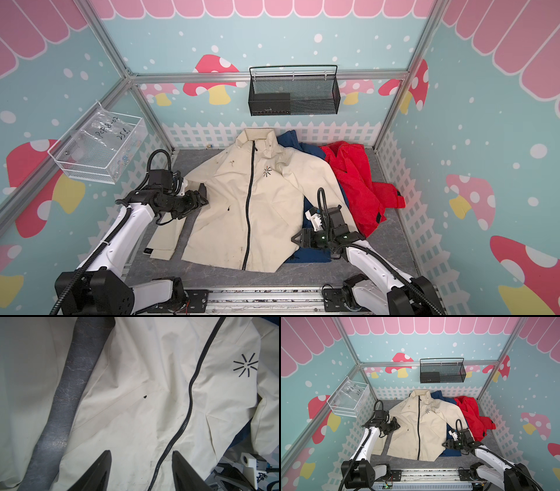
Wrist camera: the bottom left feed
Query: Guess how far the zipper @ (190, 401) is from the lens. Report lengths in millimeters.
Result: 230 millimeters.
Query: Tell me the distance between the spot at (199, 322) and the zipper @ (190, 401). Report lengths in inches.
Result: 6.0 inches.
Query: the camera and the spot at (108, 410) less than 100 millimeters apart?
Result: No.
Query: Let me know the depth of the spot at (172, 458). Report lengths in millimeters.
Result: 89 millimeters.
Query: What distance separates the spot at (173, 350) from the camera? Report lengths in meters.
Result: 0.205 meters.
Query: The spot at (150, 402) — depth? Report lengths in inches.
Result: 8.7 inches.
